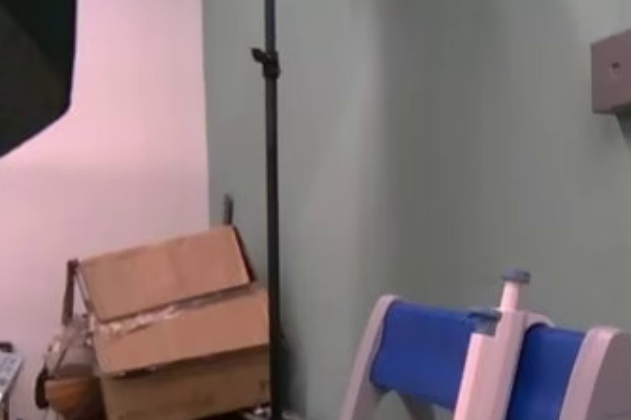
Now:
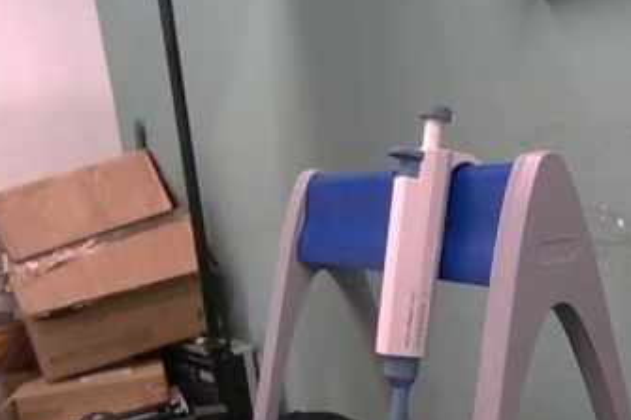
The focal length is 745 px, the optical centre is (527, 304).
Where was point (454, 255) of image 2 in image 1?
[521, 409]
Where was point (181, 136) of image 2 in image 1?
[270, 228]
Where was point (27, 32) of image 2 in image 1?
[140, 108]
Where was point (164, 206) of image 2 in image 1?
[243, 279]
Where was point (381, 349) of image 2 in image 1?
out of view
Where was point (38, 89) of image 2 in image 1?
[142, 159]
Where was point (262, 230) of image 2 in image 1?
[331, 312]
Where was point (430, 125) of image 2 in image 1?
[509, 287]
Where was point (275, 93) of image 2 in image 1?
[359, 187]
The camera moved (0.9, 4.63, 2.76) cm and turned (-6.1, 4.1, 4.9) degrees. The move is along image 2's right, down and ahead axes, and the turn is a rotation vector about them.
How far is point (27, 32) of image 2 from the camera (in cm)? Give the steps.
Match in image 1: (140, 108)
Lens distortion: too large to triangulate
Depth by eye ≈ 218.9 cm
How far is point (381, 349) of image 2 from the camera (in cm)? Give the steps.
Match in image 1: out of view, so can't triangulate
Depth by eye ≈ 41.9 cm
